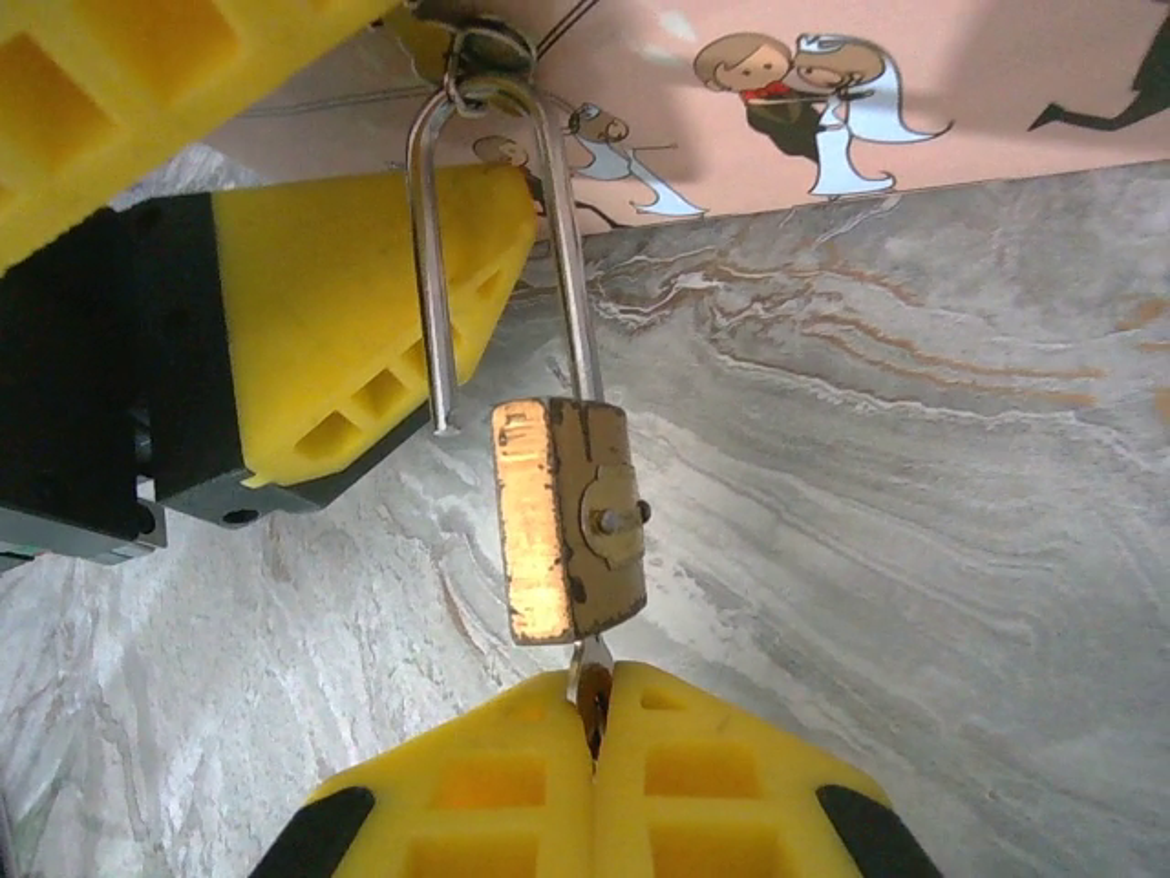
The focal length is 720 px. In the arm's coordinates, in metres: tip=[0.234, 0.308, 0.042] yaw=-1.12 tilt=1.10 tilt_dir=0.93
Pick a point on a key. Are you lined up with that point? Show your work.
Key: pixel (587, 666)
Spot straight below the gripper: (705, 722)
Gap right in the picture ≈ 0.005 m, ignoring height (the point only appears left of the landing spot because of the viewpoint)
Gap up in the picture ≈ 0.004 m
Picture right, in the arm's axes = (cos(yaw), sin(yaw)) = (cos(-1.12), sin(-1.12)) = (0.436, -0.900)
Picture up, in the arm's axes = (-sin(yaw), cos(yaw)) = (0.900, 0.436)
Move = gap right · picture right + gap up · picture up = 0.005 · (0.436, -0.900) + 0.004 · (0.900, 0.436) = (0.006, -0.003) m
Target = tip + move = (0.234, 0.308) + (0.006, -0.003) = (0.240, 0.305) m
Distance to move = √(0.006² + (-0.003)²) = 0.007 m
Lined up (within 0.02 m)? 0.007 < 0.02, so yes
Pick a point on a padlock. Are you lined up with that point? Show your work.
Padlock: pixel (567, 522)
Spot straight below the gripper: (705, 722)
Gap right in the picture ≈ 0.016 m, ignoring height (the point only appears left of the landing spot because of the viewpoint)
Gap up in the picture ≈ 0.017 m
Picture right, in the arm's axes = (cos(yaw), sin(yaw)) = (cos(-1.12), sin(-1.12)) = (0.436, -0.900)
Picture up, in the arm's axes = (-sin(yaw), cos(yaw)) = (0.900, 0.436)
Move = gap right · picture right + gap up · picture up = 0.016 · (0.436, -0.900) + 0.017 · (0.900, 0.436) = (0.022, -0.007) m
Target = tip + move = (0.234, 0.308) + (0.022, -0.007) = (0.256, 0.301) m
Distance to move = √(0.022² + (-0.007)²) = 0.023 m
Lined up (within 0.02 m)? 0.023 ≥ 0.02, so no
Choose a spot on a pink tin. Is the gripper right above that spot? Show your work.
Pink tin: pixel (1008, 74)
Spot straight below the gripper: (705, 722)
Gap right in the picture ≈ 0.068 m
Gap up in the picture ≈ 0.064 m
Picture right, in the arm's axes = (cos(yaw), sin(yaw)) = (cos(-1.12), sin(-1.12)) = (0.436, -0.900)
Picture up, in the arm's axes = (-sin(yaw), cos(yaw)) = (0.900, 0.436)
Move = gap right · picture right + gap up · picture up = 0.068 · (0.436, -0.900) + 0.064 · (0.900, 0.436) = (0.087, -0.033) m
Target = tip + move = (0.234, 0.308) + (0.087, -0.033) = (0.321, 0.275) m
Distance to move = √(0.087² + (-0.033)²) = 0.093 m
Lined up (within 0.02 m)? 0.093 ≥ 0.02, so no
